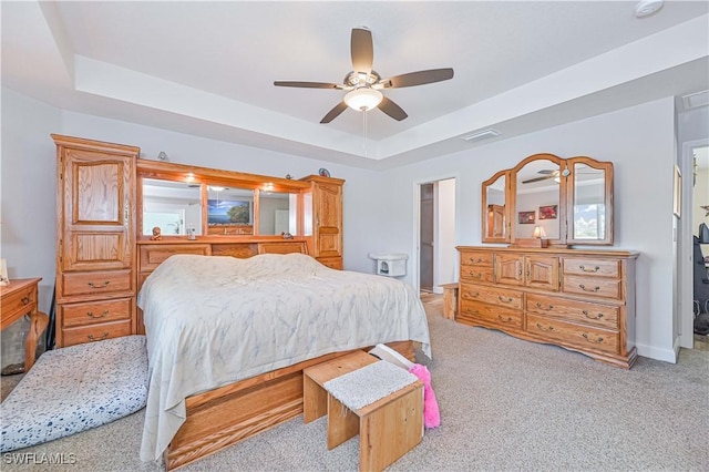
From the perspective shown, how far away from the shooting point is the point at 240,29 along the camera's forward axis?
231cm

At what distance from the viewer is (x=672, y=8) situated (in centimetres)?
208

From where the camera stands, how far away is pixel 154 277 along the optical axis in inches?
114

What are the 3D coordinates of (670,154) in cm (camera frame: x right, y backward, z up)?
(299, -282, 77)

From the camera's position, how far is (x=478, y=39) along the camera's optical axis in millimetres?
2420

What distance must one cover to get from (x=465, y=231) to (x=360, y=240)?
6.19 ft

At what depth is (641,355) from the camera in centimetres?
298

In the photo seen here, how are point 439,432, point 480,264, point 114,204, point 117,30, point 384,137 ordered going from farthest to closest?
1. point 384,137
2. point 480,264
3. point 114,204
4. point 117,30
5. point 439,432

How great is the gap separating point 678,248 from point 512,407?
2.85 metres

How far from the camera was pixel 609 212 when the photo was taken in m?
3.09

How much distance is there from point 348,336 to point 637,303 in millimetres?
3021

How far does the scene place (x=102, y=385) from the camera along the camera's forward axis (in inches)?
82.4

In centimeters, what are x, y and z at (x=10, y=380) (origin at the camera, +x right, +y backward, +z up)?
(-275, -239, -116)

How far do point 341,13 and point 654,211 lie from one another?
3399 mm

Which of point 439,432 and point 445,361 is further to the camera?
point 445,361

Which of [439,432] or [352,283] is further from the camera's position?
[352,283]

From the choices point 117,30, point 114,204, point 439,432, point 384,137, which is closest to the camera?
point 439,432

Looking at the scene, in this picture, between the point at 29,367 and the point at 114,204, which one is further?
the point at 114,204

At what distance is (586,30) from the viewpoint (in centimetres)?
231

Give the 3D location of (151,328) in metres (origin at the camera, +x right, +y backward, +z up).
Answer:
(-1.36, -2.00, -0.62)

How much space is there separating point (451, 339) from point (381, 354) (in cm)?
150

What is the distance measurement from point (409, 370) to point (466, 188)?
10.6 ft

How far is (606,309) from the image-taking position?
282 centimetres
